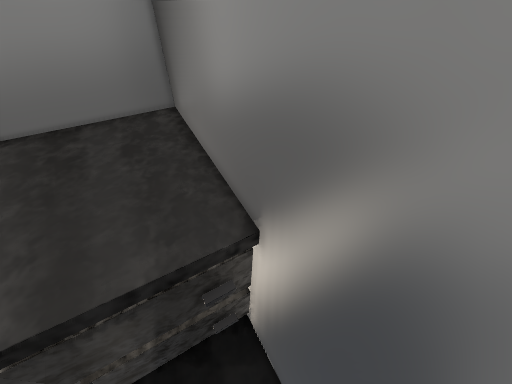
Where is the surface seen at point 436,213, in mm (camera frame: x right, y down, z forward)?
(112, 13, 141)

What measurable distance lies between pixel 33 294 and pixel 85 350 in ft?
0.599

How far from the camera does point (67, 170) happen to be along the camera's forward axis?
53.9cm

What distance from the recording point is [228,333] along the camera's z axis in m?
0.885

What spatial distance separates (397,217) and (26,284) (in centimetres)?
51.8

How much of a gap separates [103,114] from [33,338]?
0.590m

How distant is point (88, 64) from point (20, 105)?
19.8 cm

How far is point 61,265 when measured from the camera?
0.381 metres

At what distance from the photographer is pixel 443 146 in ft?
0.413

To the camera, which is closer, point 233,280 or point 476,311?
point 476,311

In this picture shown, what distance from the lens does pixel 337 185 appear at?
21.0 centimetres

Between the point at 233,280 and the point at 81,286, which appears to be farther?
the point at 233,280

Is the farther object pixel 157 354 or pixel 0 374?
pixel 157 354

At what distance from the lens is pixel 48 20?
51.1 centimetres

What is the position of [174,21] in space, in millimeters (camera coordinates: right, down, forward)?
(-167, -350, 468)

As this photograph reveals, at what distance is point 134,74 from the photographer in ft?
2.159

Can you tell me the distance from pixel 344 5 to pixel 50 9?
0.681 meters

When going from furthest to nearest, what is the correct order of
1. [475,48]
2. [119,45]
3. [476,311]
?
[119,45], [476,311], [475,48]

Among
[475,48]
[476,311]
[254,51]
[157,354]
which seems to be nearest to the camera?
[475,48]

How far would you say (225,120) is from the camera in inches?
15.95

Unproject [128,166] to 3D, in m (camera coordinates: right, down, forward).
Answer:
(-0.312, -0.062, 0.557)

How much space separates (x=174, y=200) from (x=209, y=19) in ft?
1.081

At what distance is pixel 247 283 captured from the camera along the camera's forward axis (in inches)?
25.99
